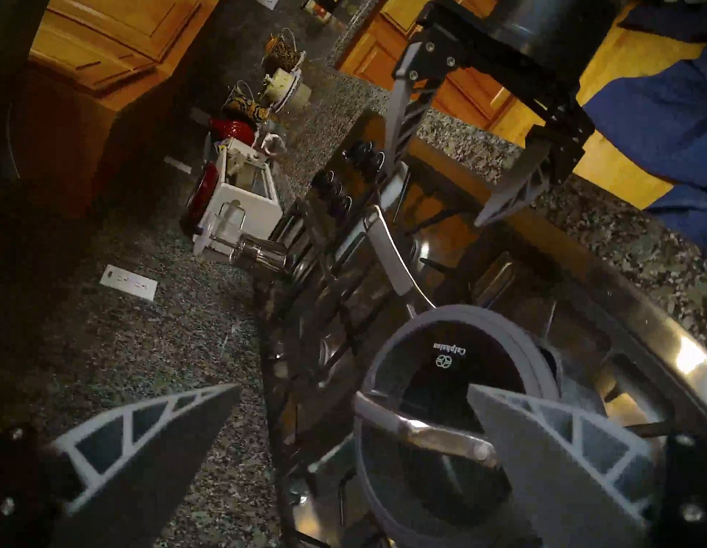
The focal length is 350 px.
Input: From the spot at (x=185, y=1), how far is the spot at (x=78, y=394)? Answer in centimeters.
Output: That's roughly 154.2 centimeters.
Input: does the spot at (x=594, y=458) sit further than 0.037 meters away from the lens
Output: yes
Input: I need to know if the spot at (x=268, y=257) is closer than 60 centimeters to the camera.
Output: no
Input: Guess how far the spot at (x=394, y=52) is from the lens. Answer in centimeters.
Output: About 137.9 centimeters.
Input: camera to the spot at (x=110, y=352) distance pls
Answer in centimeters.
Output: 56.0 centimeters.
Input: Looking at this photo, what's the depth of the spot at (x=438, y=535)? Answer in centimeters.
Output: The spot at (x=438, y=535) sits about 17.4 centimeters away.
